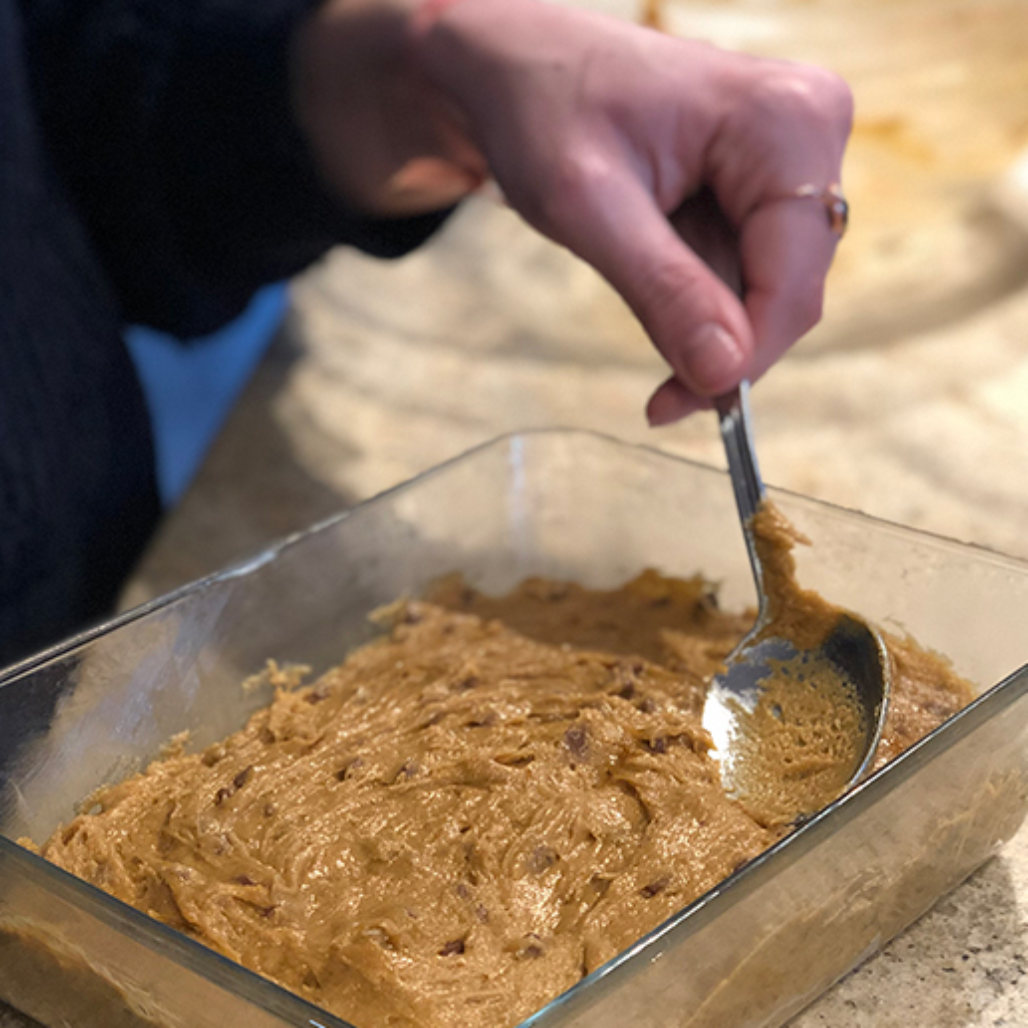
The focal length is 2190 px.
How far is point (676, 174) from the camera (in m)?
0.599
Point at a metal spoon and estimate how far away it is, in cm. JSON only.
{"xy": [768, 648], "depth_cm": 55.3}
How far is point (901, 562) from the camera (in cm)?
55.7
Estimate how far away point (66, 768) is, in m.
0.534
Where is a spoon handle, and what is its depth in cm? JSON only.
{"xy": [742, 467], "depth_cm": 57.2}
